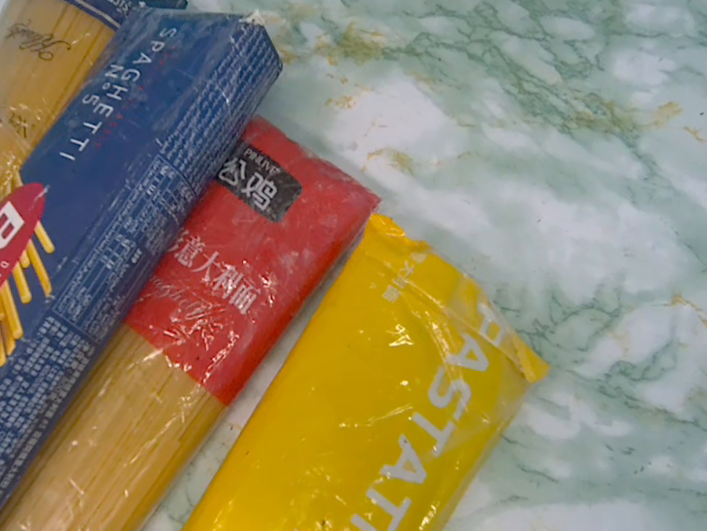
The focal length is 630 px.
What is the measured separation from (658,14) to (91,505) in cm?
31.2

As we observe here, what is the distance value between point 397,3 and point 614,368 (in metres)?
0.184

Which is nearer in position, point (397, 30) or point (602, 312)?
point (602, 312)

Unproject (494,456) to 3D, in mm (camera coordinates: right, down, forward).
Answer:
(55, 71, 249)

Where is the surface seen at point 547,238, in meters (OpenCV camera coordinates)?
(0.081, -0.009, 0.276)

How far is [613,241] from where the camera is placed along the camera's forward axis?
0.275 m

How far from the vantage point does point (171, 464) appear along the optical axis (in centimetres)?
23.2

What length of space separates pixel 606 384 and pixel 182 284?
0.170 metres

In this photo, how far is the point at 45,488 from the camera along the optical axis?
214 mm

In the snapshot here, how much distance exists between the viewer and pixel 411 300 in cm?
23.8

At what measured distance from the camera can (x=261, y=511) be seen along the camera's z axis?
21.3cm

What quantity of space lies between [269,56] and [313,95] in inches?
1.87

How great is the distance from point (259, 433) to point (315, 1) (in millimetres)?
199

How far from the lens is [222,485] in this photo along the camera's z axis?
0.219m

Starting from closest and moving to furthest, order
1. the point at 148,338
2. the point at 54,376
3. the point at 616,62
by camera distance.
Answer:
1. the point at 54,376
2. the point at 148,338
3. the point at 616,62

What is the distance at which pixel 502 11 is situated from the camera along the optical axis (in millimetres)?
310

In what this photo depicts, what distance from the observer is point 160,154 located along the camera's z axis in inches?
8.89

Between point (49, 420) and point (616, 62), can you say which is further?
point (616, 62)

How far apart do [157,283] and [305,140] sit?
0.319ft

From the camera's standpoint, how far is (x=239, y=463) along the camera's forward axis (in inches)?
8.70

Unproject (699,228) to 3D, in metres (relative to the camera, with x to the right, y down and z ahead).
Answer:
(0.142, -0.013, 0.276)

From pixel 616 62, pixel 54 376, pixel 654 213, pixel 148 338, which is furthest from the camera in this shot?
pixel 616 62

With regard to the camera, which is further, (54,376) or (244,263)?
(244,263)
